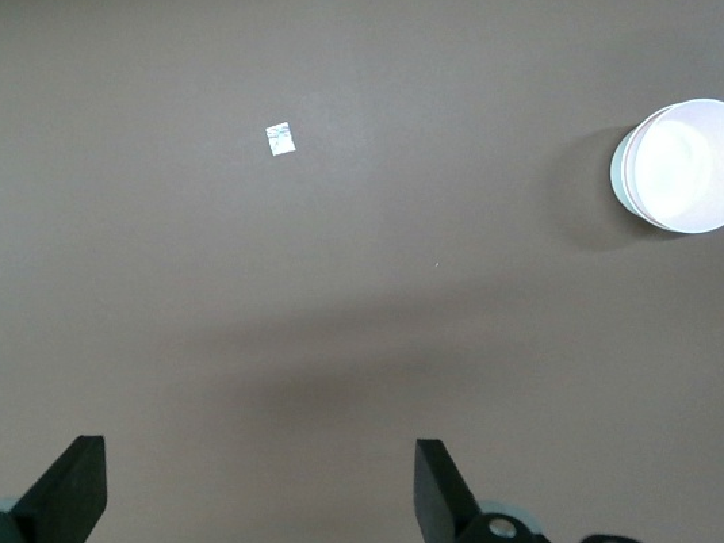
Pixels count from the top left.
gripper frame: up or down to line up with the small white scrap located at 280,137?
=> Go up.
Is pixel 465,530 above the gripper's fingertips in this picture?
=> No.
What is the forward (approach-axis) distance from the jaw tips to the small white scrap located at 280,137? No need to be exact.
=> 40 centimeters or so.
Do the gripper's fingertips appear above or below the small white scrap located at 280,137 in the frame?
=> In the frame, the gripper's fingertips are below the small white scrap located at 280,137.
